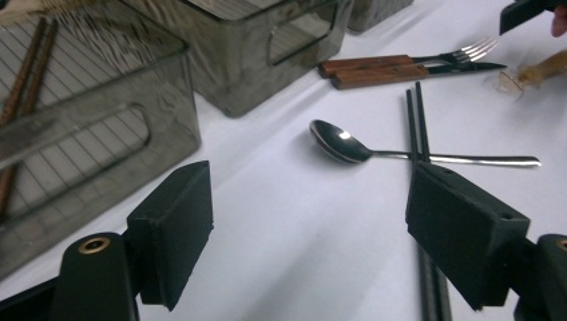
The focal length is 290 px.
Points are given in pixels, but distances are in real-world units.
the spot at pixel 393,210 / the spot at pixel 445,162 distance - 7 centimetres
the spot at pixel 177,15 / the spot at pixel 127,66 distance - 7 centimetres
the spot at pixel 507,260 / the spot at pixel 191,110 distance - 16 centimetres
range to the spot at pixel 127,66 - 22 centimetres
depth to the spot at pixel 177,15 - 19 centimetres
